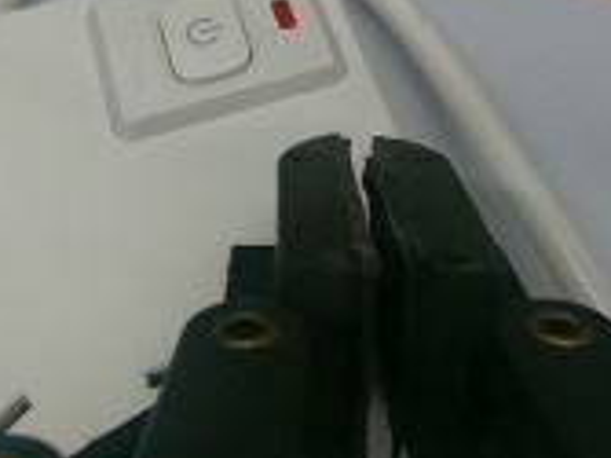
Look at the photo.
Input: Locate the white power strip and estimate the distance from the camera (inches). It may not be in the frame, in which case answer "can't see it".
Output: 9,254, 4.6 in
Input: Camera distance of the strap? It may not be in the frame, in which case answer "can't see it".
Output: can't see it
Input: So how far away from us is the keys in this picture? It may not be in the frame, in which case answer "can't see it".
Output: can't see it
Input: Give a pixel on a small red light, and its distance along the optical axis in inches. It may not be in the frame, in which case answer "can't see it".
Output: 287,9, 5.1 in
